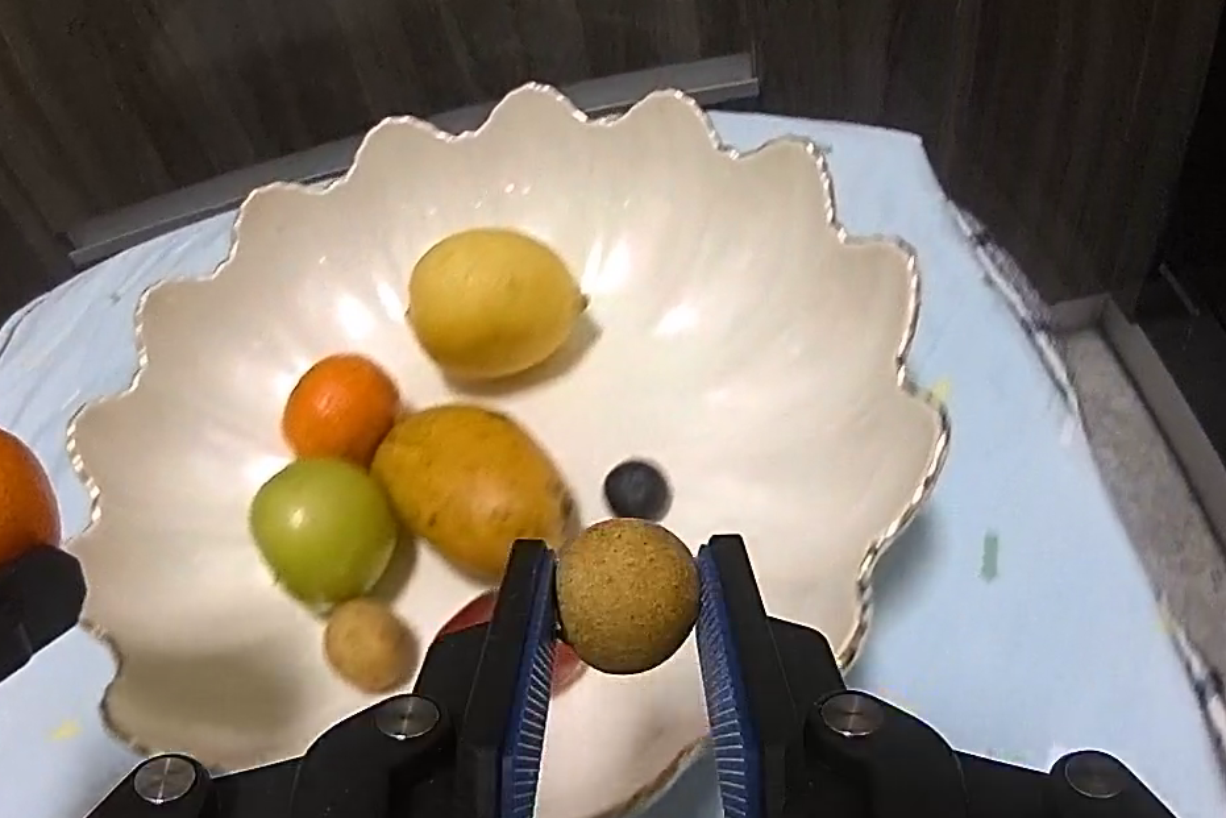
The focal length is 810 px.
(1) If they were exactly equal in size, which would fill less of the frame: the green fruit at (323, 528) or the small brown round fruit at (626, 594)?
Solution: The green fruit
(2) Which way should I push the blueberry to get it farther from the green fruit at (323, 528): right or left, from the camera's view?
Solution: Right
(3) After rotating the image 180 degrees, does the green fruit at (323, 528) appear to the left of the blueberry?
Solution: No
(4) Under the rule 'ignore the small orange fruit at (341, 410) unless it is the farther of it and the small brown round fruit at (626, 594) from the lens', is the small orange fruit at (341, 410) ignored?
Solution: No
(5) Printing this photo line by line beginning at the top, would the small brown round fruit at (626, 594) start printing earlier than the small orange fruit at (341, 410)?
Solution: No
